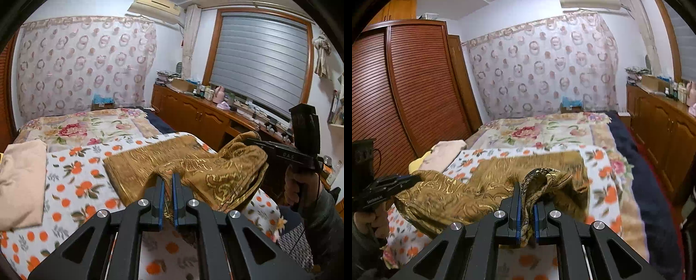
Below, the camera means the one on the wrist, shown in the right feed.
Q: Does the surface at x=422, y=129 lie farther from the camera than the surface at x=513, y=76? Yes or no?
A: No
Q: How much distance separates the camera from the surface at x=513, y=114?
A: ~2.31 metres
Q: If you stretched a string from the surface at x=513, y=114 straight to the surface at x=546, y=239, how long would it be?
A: ~2.31 metres
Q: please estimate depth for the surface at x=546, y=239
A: ~0.06 metres
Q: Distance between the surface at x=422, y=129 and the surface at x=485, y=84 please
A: ~1.53 metres
